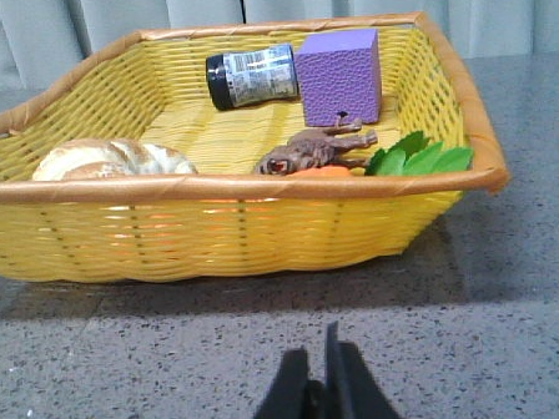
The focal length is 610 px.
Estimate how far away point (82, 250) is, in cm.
27.3
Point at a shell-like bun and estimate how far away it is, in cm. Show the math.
Location: (115, 161)
Opposite edges: (42, 161), (180, 154)
Span in the image = √((180 − 42)² + (161 − 154)²) = 138 px
Physical span ≈ 8.1 cm
Depth = focal length × physical span / span in the image = 610 × 8.1 / 138 = 35.8 cm
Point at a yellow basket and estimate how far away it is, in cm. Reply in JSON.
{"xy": [202, 235], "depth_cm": 26.4}
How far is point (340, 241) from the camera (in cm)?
27.5
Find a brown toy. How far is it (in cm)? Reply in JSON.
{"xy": [313, 147], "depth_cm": 37.1}
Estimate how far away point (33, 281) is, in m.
0.302
